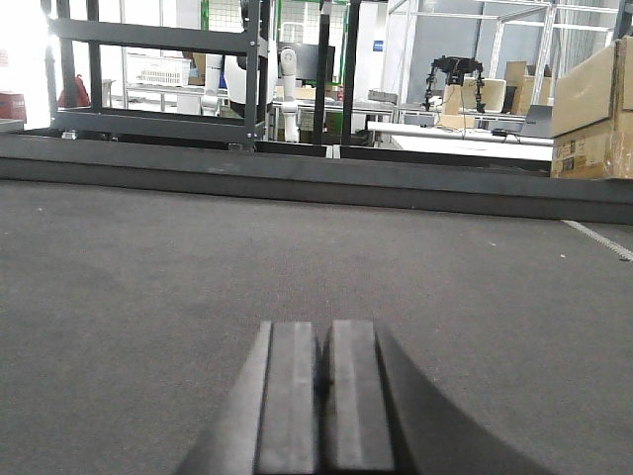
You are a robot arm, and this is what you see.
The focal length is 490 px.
1. Camera distance of the spot at (184,437) in inches? Just the number.
12.7
2. Estimate depth: the spot at (550,210). Give it in inches. Just the number.
36.5
3. Find the distance between the spot at (314,162) and the camera. Give it in inches. Just the number.
35.8
4. Which would the camera see as farther away: the spot at (100,461) or the spot at (86,128)?
spot at (86,128)
